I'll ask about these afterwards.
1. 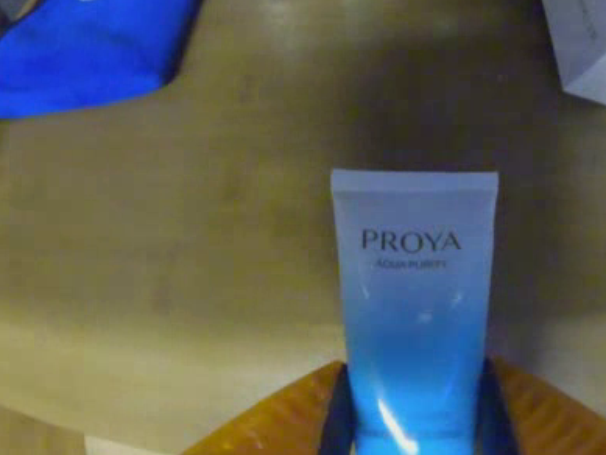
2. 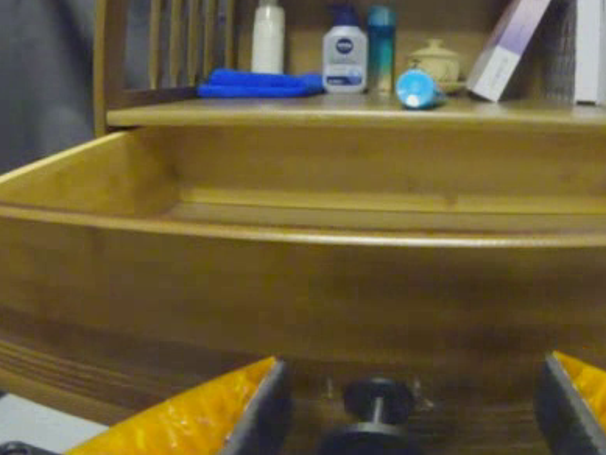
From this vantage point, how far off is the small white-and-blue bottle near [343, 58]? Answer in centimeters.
Approximately 64.1 centimeters
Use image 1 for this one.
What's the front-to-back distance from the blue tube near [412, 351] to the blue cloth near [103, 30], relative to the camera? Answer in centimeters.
Approximately 12.5 centimeters
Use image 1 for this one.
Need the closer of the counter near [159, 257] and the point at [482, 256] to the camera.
The point at [482, 256]
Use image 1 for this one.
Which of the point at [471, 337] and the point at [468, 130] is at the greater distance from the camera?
The point at [468, 130]
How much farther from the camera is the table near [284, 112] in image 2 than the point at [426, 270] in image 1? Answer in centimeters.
27.3 centimeters
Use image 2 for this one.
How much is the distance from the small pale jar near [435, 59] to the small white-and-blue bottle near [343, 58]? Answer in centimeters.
Approximately 12.8 centimeters
